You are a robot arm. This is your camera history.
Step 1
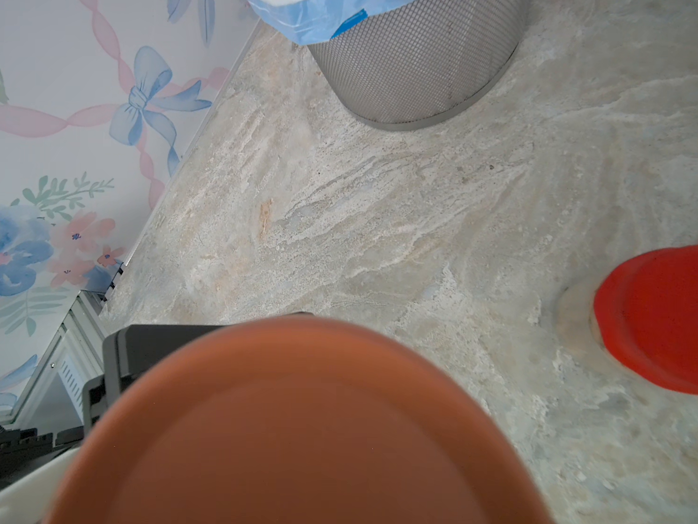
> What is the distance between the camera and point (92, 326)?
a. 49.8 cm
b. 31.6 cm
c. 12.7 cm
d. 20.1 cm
a
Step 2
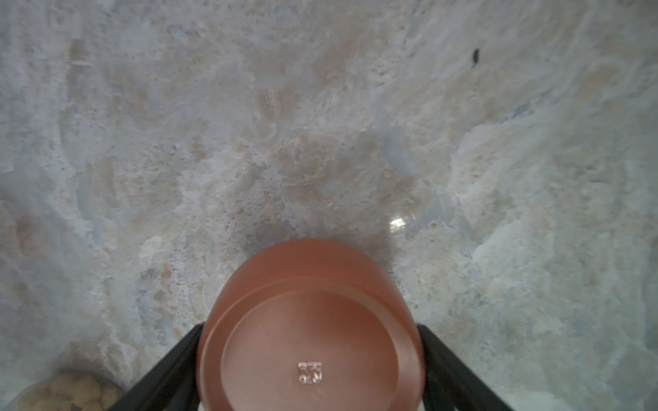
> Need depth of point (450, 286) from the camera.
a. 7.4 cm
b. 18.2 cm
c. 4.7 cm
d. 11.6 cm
d
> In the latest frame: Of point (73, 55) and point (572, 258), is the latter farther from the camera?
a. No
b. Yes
b
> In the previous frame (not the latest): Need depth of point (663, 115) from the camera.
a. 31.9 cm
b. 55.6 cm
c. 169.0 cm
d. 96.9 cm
a
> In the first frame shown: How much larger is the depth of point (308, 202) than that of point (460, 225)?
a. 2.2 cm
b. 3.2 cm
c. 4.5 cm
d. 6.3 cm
d
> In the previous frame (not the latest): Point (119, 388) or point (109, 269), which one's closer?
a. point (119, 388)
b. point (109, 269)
a
